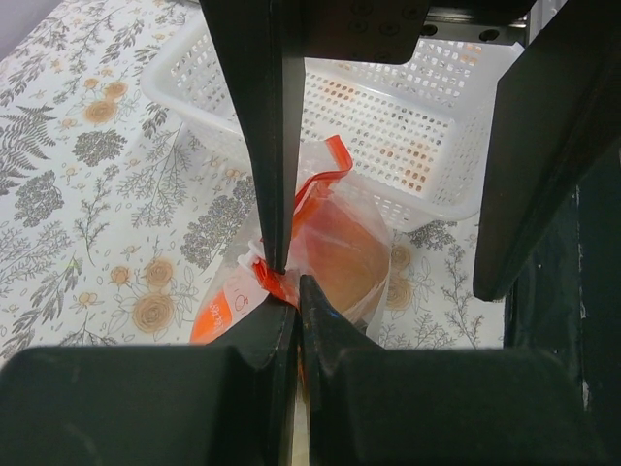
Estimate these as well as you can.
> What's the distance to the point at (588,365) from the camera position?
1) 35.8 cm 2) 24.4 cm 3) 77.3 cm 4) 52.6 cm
1)
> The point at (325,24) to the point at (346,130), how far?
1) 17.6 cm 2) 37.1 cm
2)
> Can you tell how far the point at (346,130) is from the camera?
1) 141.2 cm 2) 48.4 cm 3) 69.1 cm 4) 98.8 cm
2)
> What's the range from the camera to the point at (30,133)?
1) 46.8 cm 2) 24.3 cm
1)
